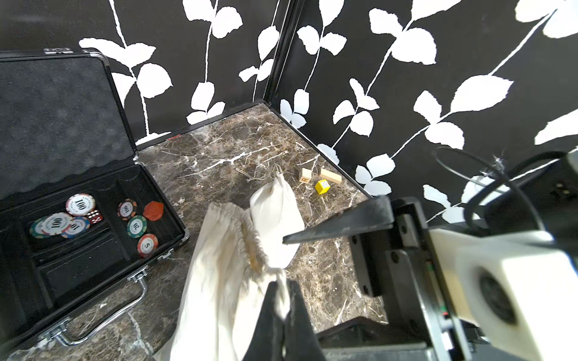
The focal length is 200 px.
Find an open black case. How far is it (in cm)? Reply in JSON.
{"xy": [78, 250], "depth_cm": 34.4}
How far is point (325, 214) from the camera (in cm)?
58.4
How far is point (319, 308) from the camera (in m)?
0.434
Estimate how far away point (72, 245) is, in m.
0.351
